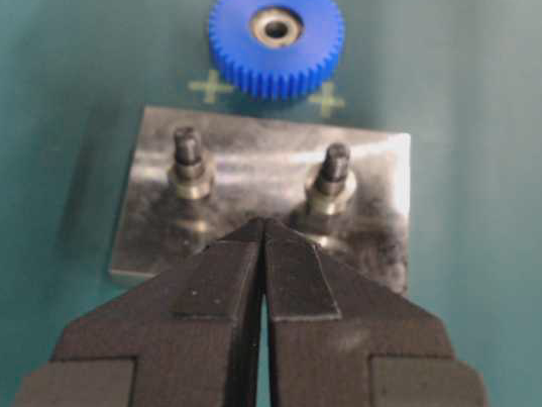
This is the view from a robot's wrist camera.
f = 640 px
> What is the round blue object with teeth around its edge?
A gear
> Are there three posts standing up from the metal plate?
No, only two posts stand up from the metal plate.
> How far away from the viewer does the point at (119, 124) sit? Roughly is fine. Tell me briefly.
Roughly 14 inches from the viewpoint.
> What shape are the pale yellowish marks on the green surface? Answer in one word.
Crosses
> Estimate how far from the lens the point at (281, 2) is. Roughly is fine. Tell me briefly.
Depth: 15 inches.
